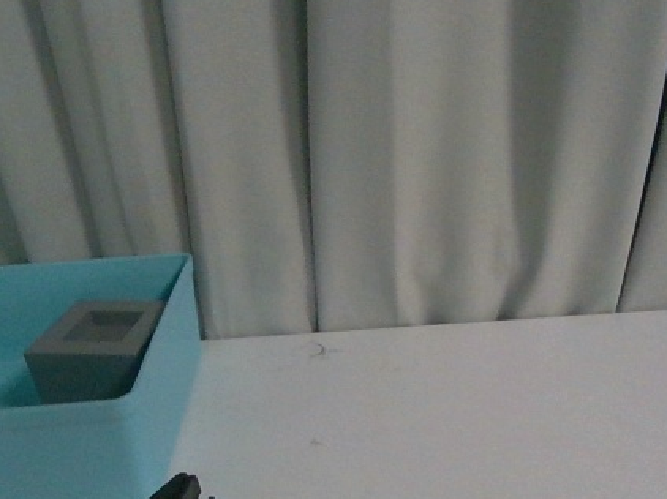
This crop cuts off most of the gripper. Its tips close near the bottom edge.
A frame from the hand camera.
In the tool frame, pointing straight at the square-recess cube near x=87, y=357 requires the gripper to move down.
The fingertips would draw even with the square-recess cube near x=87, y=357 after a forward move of 32.9 cm.
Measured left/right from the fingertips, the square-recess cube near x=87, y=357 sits 23.1 cm to the left.
